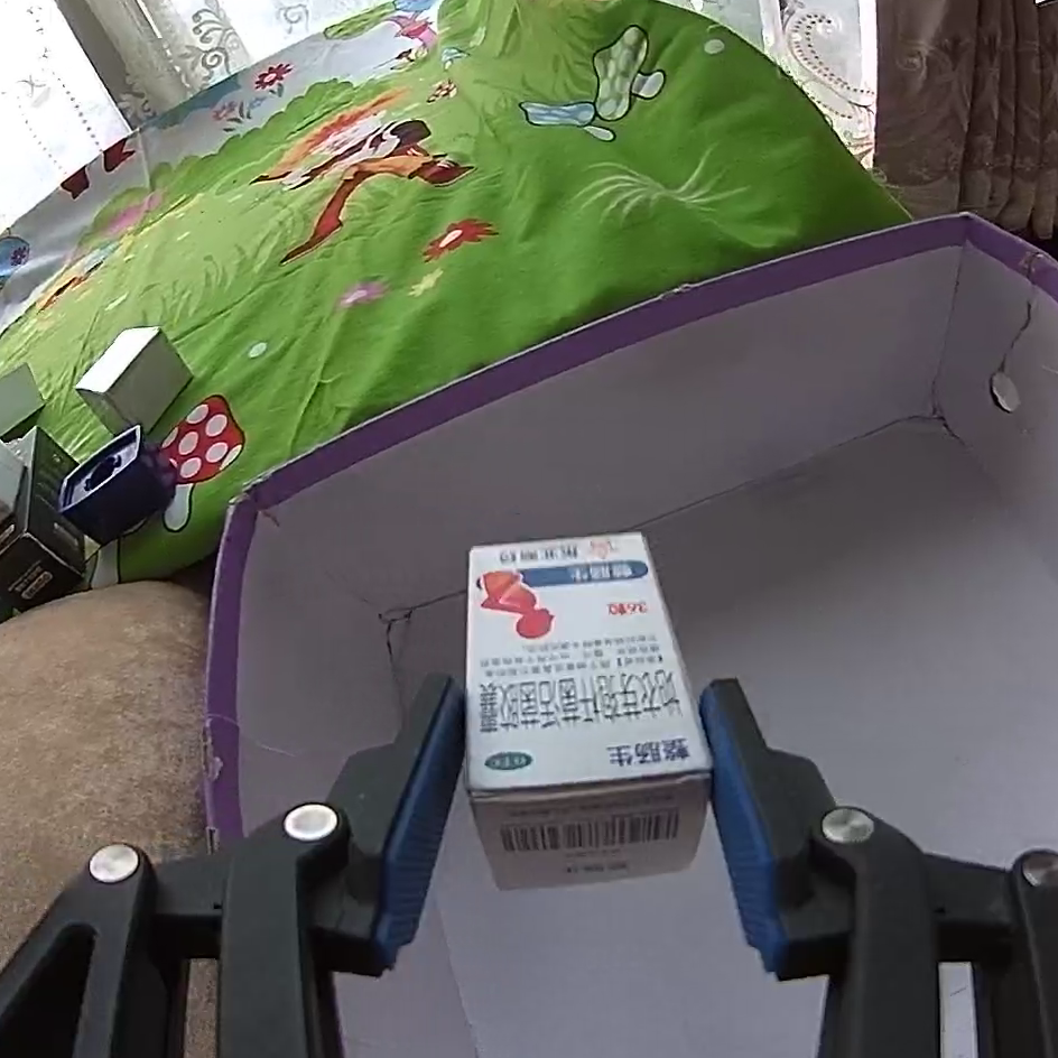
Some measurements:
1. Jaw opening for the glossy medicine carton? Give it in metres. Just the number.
0.037
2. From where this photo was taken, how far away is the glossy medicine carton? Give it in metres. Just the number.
0.111
